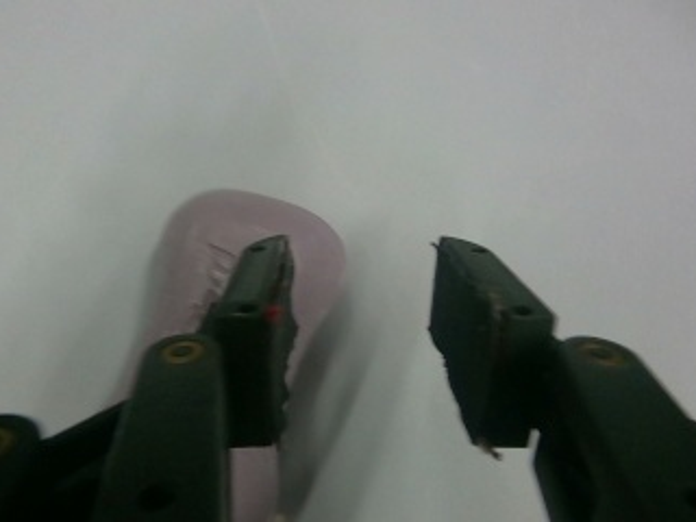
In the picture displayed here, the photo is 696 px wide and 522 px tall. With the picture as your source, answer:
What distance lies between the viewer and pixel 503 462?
0.138 meters

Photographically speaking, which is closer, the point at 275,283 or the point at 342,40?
the point at 275,283

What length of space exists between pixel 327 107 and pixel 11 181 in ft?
0.363

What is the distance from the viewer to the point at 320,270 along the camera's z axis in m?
0.135

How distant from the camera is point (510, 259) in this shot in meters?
0.156

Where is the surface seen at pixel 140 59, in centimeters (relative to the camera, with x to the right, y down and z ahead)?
(-7.6, -7.4, 16.8)

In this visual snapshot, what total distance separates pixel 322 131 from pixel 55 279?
0.329 feet

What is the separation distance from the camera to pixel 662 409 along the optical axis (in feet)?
0.206

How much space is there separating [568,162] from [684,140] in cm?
4.4

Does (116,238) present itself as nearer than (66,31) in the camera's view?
Yes

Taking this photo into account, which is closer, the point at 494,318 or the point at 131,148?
the point at 494,318

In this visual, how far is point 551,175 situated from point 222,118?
0.115 meters

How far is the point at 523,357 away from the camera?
0.252ft

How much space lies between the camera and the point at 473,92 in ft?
0.568

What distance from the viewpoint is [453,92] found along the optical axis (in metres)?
0.172

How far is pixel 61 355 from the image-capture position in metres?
0.138

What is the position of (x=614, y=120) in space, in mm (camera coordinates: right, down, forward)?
(95, -50, 174)
